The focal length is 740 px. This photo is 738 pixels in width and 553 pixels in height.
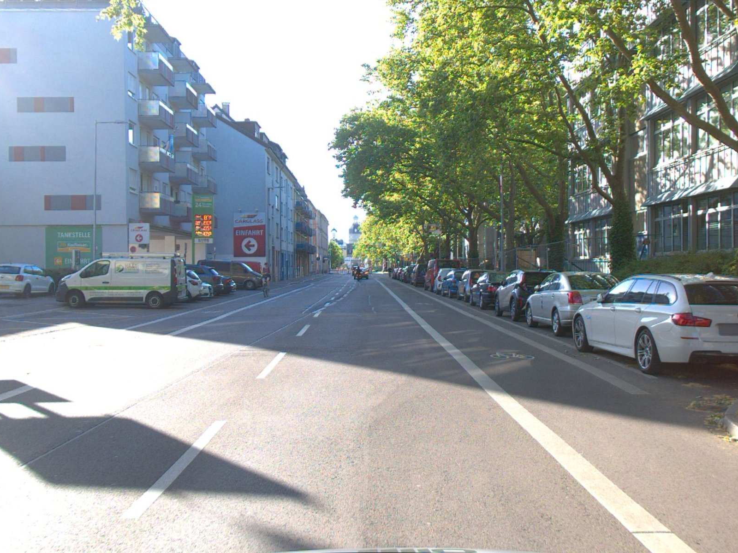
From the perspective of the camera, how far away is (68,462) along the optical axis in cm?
619

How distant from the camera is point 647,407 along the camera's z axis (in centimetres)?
860

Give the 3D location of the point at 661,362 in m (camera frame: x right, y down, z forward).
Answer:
(4.36, 1.23, 11.08)

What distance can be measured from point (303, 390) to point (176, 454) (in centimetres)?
320

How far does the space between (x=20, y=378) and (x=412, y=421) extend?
6.69 meters

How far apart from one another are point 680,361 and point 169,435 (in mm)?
7446

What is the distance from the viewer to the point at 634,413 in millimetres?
8219

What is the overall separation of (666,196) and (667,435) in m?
26.7

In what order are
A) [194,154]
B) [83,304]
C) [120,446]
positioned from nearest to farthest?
[120,446], [83,304], [194,154]

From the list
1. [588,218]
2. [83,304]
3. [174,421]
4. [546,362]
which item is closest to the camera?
[174,421]

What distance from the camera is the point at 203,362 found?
12228 mm

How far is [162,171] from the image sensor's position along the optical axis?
163ft

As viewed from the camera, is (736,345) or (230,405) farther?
(736,345)

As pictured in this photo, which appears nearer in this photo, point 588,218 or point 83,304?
point 83,304

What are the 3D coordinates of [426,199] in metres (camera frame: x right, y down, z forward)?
(4.99, -6.34, 63.93)

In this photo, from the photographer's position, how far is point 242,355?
13.3m

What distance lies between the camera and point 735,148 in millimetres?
18787

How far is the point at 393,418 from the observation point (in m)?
7.93

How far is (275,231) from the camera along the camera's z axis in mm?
77891

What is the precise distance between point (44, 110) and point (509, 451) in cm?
4528

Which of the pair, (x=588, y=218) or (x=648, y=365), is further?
(x=588, y=218)

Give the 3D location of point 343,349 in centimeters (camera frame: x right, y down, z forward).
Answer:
(-48, 132, 1420)

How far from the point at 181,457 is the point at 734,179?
24579 millimetres
